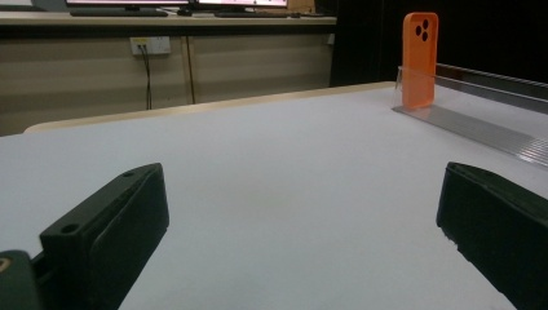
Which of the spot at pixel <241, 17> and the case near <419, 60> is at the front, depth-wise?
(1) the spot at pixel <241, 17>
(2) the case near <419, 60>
2
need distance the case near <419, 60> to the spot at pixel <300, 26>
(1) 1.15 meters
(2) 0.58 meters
1
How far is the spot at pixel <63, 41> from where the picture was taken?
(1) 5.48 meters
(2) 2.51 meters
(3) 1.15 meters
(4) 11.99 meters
3
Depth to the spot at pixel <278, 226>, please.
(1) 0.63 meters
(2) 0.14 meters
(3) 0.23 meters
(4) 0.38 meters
3
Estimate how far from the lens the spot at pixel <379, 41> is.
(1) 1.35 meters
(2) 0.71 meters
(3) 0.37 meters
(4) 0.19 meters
1
